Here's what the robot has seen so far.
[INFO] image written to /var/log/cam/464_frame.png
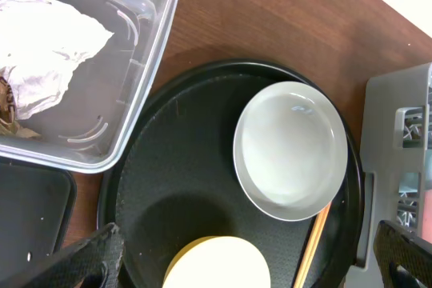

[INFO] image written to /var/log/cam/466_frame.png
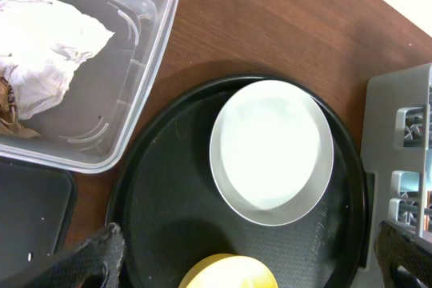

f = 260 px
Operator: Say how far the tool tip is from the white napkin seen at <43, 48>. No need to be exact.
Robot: ~10 inches
